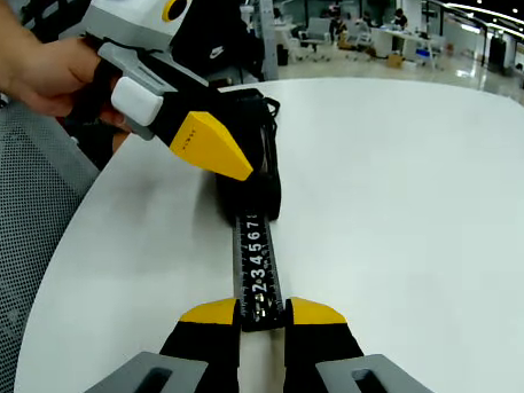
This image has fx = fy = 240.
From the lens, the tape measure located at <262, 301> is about 10.9 cm away.
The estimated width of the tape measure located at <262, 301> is 2.1 cm.
